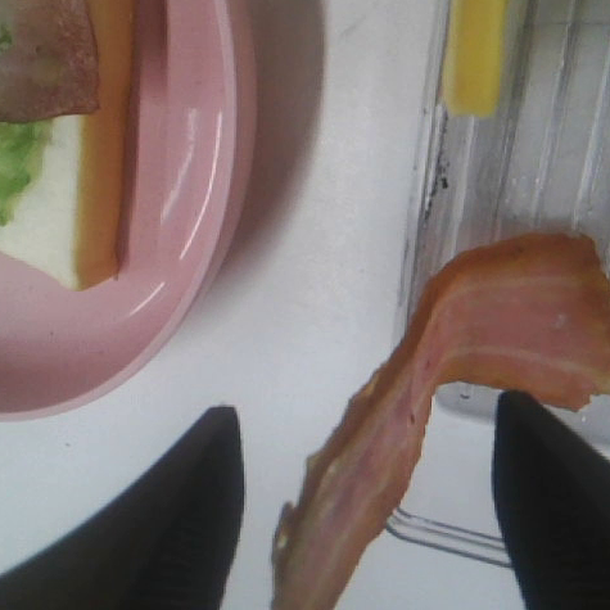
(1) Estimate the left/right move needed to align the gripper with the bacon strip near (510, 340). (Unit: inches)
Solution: right 1.7 inches
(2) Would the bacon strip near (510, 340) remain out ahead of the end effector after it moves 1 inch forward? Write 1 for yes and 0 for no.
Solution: 1
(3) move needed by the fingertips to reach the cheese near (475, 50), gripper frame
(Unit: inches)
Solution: right 0.6 inches / up 2.7 inches / back 0.3 inches
